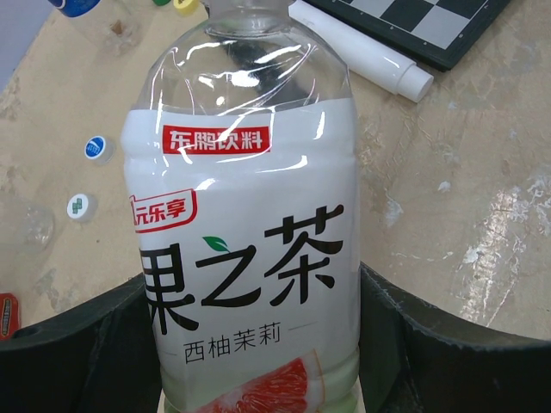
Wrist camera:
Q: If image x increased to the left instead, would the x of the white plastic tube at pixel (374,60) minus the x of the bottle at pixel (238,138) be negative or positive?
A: negative
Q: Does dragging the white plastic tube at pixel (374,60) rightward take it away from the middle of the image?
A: yes
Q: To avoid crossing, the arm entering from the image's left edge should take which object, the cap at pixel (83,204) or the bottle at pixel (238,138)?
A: the cap
